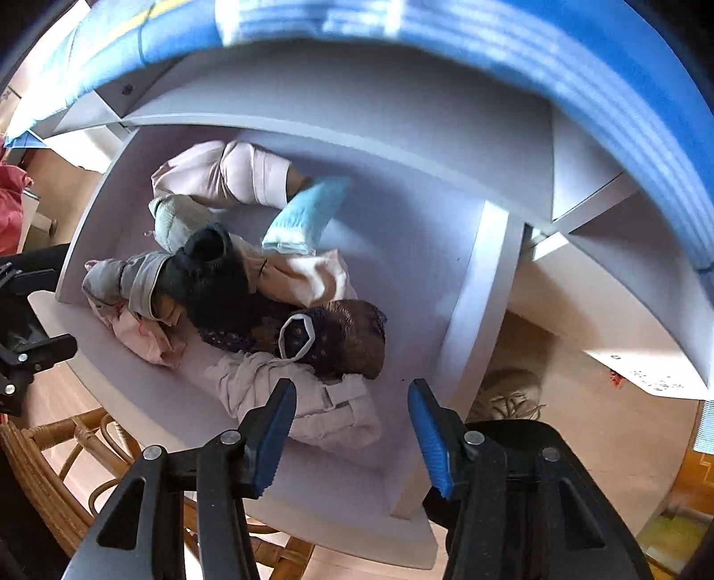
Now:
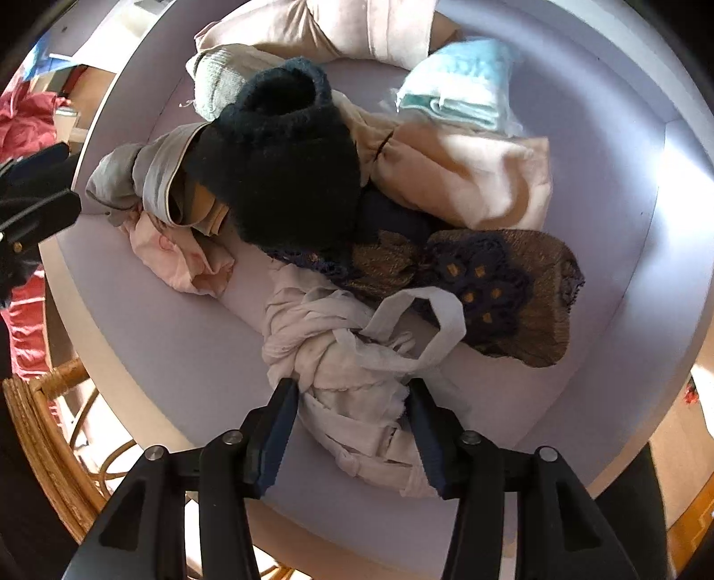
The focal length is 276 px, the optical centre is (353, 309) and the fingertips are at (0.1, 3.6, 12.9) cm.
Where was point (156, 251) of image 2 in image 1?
[135, 336]
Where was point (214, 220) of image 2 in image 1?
[174, 317]
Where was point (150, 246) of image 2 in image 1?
[131, 332]
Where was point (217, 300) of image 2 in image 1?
[176, 370]
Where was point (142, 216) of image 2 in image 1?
[123, 311]
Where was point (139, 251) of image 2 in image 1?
[123, 336]
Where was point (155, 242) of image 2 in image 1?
[136, 329]
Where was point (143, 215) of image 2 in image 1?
[124, 310]
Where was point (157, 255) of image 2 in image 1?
[136, 339]
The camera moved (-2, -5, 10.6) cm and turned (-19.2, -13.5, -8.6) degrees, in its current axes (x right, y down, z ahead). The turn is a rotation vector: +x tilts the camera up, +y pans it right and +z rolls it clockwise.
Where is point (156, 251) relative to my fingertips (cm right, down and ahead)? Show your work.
Match in image 1: (135, 336)
Lens distortion: too large to triangulate
Depth ≈ 14.7 cm
Right of the camera ≈ -13.3 cm
Down from the camera ≈ -3.9 cm
From the fingertips = (right, down, depth) − fingertips = (-13.3, -3.9, 14.7) − (0.1, 3.6, 12.9) = (-13.4, -7.5, 1.8) cm
Between the fingers? no
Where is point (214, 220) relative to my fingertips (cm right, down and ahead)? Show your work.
Match in image 1: (174, 317)
Lens distortion: too large to triangulate
Depth ≈ 13.5 cm
Right of the camera ≈ -7.9 cm
Down from the camera ≈ -5.0 cm
From the fingertips = (right, down, depth) − fingertips = (-7.9, -5.0, 13.5) − (0.1, 3.6, 12.9) = (-8.0, -8.6, 0.6) cm
Between the fingers? no
